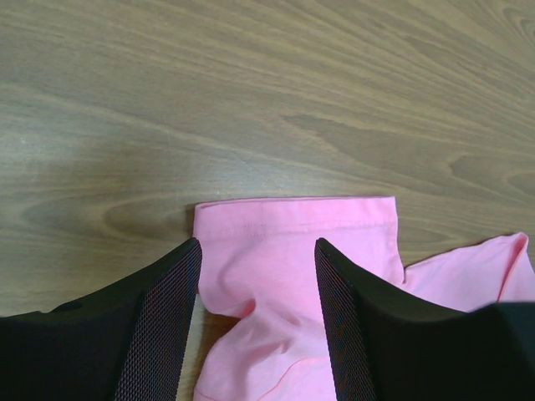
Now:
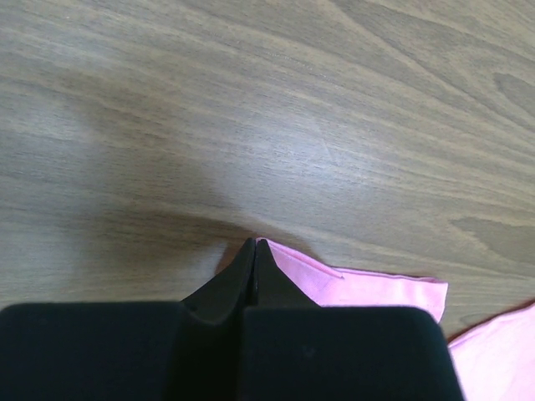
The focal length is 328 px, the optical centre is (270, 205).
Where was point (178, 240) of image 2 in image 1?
out of view
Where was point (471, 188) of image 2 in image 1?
[298, 84]
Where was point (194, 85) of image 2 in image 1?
out of view
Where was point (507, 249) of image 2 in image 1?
[361, 153]
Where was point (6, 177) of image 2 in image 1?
out of view
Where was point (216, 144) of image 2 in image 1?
out of view
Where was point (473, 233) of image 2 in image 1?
[315, 132]
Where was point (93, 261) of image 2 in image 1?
out of view
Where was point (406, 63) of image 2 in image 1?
out of view
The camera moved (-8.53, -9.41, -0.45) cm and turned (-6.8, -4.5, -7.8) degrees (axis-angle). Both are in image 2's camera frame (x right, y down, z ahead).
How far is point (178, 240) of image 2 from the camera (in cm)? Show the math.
Match in image 1: out of view, so can't triangulate
Depth ≈ 14.9 cm
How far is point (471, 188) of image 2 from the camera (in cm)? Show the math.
Match in image 1: (298, 84)
Lens distortion: small
Without the rotation = (298, 84) rotated by (6.8, 4.5, 7.8) degrees = (346, 43)
Shift in y = 43 − 188 = -145 px
Pixels from centre = 43 − 205 = -162 px
Depth = (focal length × move down − pixels from centre × move ahead) / shift = (328 × (-9.41) − (-162) × (-0.45)) / (-145) = (-3086.48 − 72.9) / (-145) = -3159.38 / (-145) = 21.8 cm
